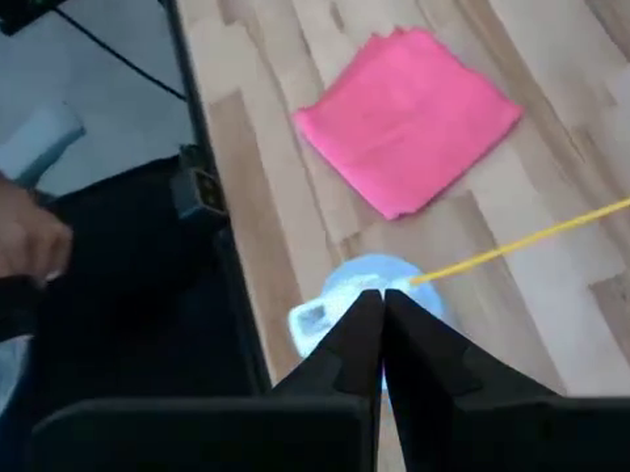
The width of the microfiber cloth is 15 centimeters.
From the look of it, the microfiber cloth is 39 centimeters from the camera.
From the viewpoint of this photo, the thin yellow stick is 34 centimeters away.
